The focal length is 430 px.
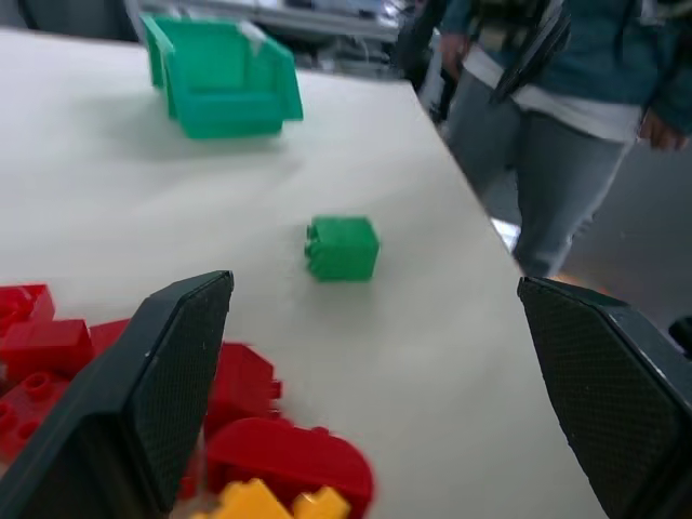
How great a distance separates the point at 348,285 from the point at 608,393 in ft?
0.70

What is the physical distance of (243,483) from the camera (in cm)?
14.6

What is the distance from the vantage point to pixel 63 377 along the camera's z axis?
0.18m

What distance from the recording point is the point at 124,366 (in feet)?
0.20

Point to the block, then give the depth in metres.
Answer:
(343, 248), 0.262 metres

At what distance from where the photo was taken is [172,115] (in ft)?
1.52

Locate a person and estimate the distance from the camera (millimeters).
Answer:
(562, 120), 812 millimeters

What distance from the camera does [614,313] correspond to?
7.4cm

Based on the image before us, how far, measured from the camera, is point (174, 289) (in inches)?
3.29

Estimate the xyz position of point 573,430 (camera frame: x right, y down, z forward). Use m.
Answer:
(0.043, 0.032, 0.079)

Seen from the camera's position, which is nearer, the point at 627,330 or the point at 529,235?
the point at 627,330

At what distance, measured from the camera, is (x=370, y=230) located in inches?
10.95

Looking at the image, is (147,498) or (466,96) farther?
(466,96)

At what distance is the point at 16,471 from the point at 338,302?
8.64 inches

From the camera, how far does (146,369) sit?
2.42 inches

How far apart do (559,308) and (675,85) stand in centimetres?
90.9

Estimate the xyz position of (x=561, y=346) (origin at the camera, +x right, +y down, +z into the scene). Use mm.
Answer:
(43, 17, 85)

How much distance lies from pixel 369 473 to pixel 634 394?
0.346ft
